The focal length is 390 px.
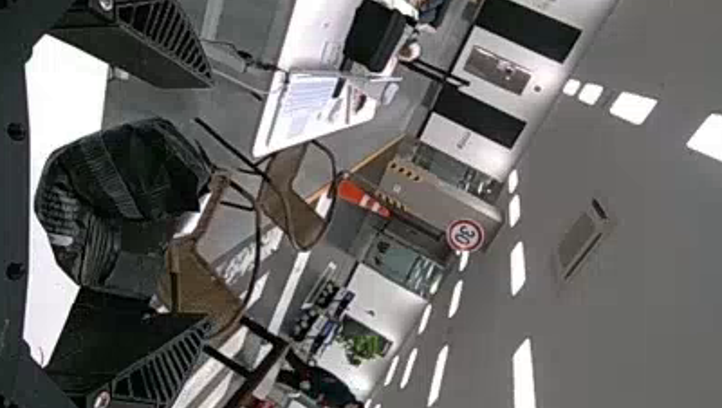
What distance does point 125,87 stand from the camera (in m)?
1.48

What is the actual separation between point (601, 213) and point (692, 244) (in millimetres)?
1458

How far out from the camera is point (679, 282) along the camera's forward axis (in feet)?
7.57

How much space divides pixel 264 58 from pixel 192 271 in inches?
49.69

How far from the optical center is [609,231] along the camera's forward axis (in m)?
3.47

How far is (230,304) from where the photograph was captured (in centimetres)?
164.0

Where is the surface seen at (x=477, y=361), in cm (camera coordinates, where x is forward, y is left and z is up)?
(496.6, -147.6, -200.7)

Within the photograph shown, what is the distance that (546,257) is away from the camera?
457.9 cm

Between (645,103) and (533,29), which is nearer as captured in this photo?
(645,103)

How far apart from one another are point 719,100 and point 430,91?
670.9 centimetres

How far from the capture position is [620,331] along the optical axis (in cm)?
261.0

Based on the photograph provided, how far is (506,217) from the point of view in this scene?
7.77m

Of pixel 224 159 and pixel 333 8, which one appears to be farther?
pixel 224 159

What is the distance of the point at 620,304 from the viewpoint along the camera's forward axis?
275.5 centimetres

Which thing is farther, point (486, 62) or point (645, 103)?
point (486, 62)

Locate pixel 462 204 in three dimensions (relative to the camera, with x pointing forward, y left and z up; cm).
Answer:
(788.1, -204.9, -1.6)

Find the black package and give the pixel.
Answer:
(123, 179)

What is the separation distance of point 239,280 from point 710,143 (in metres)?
3.85
